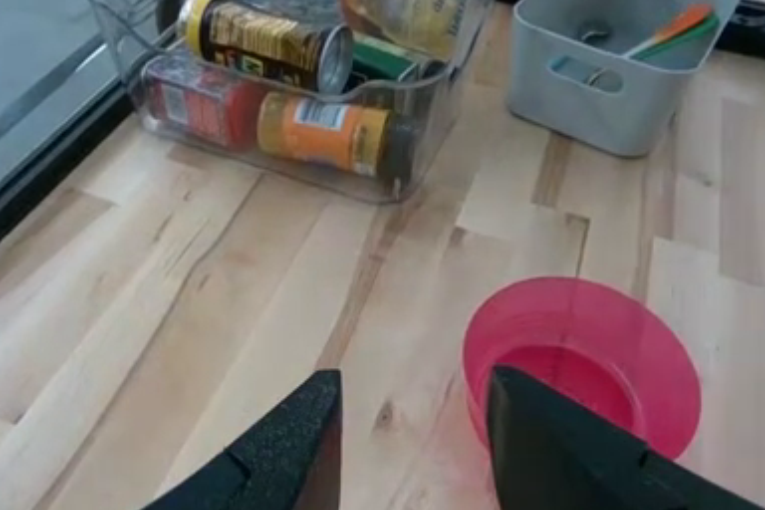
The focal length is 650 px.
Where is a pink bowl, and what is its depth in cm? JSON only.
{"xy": [558, 327], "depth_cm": 37.1}
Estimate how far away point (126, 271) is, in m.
0.413
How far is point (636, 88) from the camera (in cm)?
44.5
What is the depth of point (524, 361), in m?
0.376
